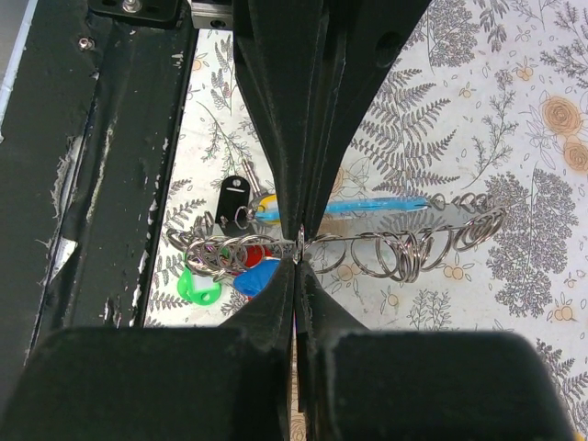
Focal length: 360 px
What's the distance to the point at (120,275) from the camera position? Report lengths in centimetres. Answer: 25.1
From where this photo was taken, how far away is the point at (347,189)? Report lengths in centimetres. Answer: 28.6
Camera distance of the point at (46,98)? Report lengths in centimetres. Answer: 26.9
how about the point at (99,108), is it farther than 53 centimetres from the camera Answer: No.
